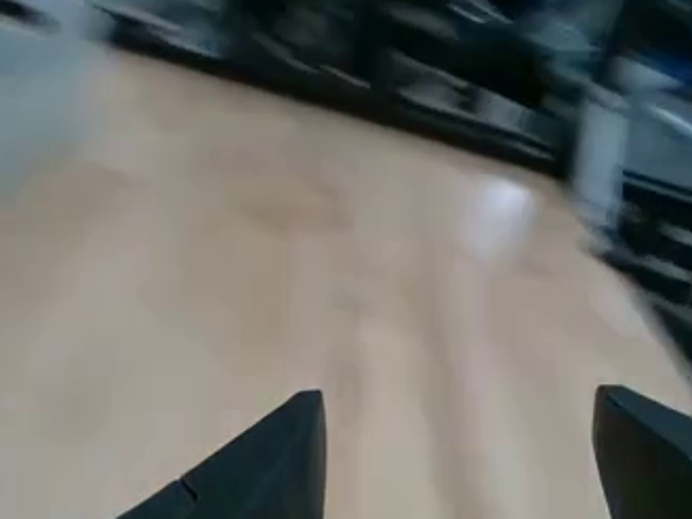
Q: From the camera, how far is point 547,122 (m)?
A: ~0.798 metres
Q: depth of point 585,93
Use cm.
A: ~72.3 centimetres
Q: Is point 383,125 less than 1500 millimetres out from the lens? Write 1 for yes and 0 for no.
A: 1
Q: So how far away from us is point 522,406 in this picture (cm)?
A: ~36.5 centimetres
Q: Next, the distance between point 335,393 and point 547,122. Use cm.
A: ~57.3 centimetres
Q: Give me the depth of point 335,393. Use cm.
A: ~33.1 centimetres
